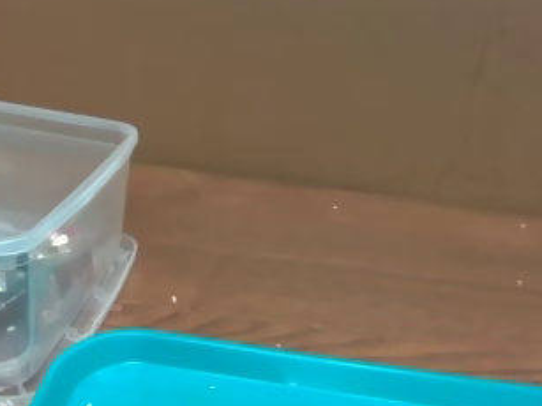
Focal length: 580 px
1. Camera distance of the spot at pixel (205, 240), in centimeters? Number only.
48.1
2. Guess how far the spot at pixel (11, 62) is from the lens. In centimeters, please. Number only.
57.8
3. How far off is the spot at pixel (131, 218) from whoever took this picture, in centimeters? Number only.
50.1
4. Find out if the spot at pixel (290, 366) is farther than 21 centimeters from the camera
yes
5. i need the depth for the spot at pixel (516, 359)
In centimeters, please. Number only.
40.0
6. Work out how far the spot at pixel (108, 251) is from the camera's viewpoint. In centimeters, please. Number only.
38.9
